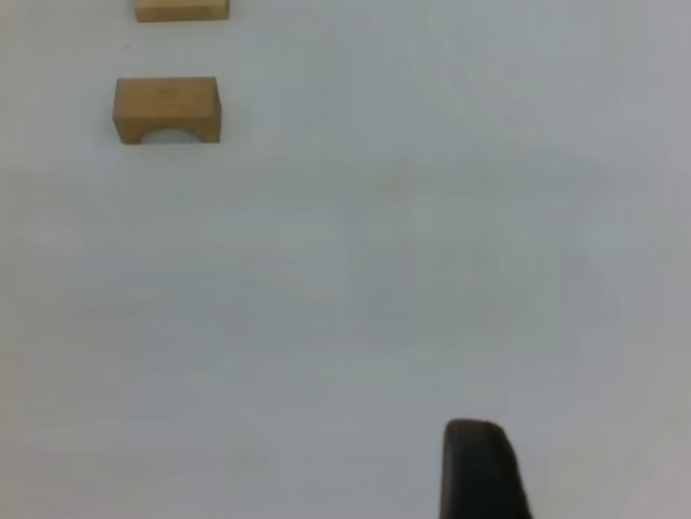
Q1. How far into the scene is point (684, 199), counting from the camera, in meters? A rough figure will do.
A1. 0.54 meters.

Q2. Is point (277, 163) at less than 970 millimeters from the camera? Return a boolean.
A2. True

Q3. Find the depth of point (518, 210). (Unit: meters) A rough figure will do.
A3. 0.54 meters.

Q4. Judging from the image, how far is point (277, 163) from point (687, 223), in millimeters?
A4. 241 millimeters.

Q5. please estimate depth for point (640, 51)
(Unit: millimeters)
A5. 593 millimeters.

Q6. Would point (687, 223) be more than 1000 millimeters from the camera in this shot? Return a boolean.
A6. False

